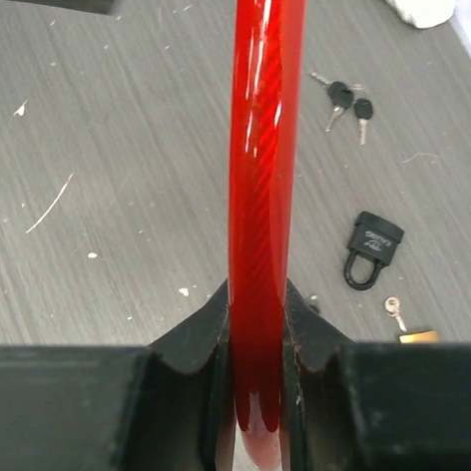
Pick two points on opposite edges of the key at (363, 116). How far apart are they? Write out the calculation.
Physical size ≈ 6.4 cm
Opposite edges: (363, 98), (363, 145)
Apparent size = 145 − 98 = 47 px
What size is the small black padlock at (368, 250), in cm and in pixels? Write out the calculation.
Physical size ≈ 8.8 cm
Opposite edges: (352, 286), (384, 218)
Apparent size = √((384 − 352)² + (286 − 218)²) = 75 px
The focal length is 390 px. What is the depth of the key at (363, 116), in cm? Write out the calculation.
Distance from the camera = focal length × physical size ÷ apparent size = 390 × 6.4 ÷ 47 = 53.1 cm
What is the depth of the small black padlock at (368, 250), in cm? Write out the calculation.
Distance from the camera = focal length × physical size ÷ apparent size = 390 × 8.8 ÷ 75 = 45.8 cm
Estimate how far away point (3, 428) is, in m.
0.030
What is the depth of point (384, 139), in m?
0.518
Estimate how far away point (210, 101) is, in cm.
48.8
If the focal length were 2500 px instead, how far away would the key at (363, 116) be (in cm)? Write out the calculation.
Distance from the camera = focal length × physical size ÷ apparent size = 2500 × 6.4 ÷ 47 = 340.4 cm
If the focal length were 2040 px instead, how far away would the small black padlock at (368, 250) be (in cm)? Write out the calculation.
Distance from the camera = focal length × physical size ÷ apparent size = 2040 × 8.8 ÷ 75 = 239.4 cm
